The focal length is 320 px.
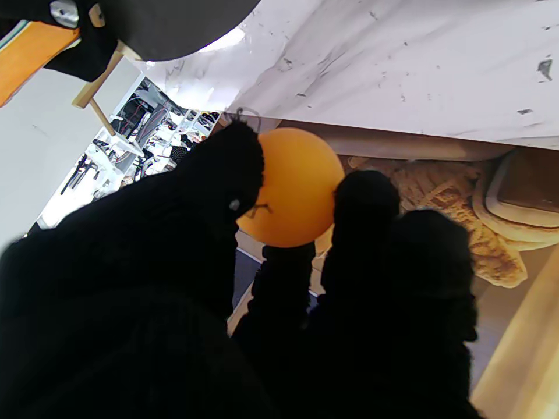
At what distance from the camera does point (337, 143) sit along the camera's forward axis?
2.180 ft

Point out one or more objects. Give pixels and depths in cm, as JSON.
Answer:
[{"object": "held ball", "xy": [294, 185], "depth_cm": 11.3}]

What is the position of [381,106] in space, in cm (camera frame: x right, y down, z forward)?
(13.2, -13.6, 43.9)

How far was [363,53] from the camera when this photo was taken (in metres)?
0.369

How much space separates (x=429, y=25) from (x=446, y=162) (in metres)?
0.263

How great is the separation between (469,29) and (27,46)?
0.340 m

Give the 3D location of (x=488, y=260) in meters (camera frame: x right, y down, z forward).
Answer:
(0.247, 0.061, 0.411)

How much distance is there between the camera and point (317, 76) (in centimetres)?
44.5

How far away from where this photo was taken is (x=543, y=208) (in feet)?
1.339

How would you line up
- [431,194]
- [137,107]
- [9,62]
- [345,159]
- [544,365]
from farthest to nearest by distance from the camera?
1. [137,107]
2. [345,159]
3. [431,194]
4. [544,365]
5. [9,62]

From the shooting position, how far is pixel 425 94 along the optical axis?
38.3cm

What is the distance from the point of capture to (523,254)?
15.65 inches

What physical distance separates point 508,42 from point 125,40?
0.996ft

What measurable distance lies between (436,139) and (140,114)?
3.463 meters

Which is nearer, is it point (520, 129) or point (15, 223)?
point (520, 129)

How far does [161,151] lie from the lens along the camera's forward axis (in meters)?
3.736

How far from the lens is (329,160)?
119 mm

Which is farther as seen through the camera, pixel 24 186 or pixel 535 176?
pixel 24 186
